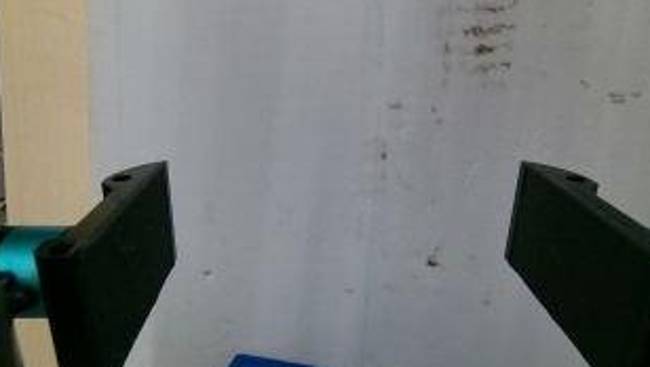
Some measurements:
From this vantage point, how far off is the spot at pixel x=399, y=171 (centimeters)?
~29.4 cm

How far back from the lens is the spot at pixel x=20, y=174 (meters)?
~0.355 m

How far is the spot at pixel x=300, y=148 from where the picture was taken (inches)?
~11.8 in

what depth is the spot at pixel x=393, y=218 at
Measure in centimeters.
~30.0 cm

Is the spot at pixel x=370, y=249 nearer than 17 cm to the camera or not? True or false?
False

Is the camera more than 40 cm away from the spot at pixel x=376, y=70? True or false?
False

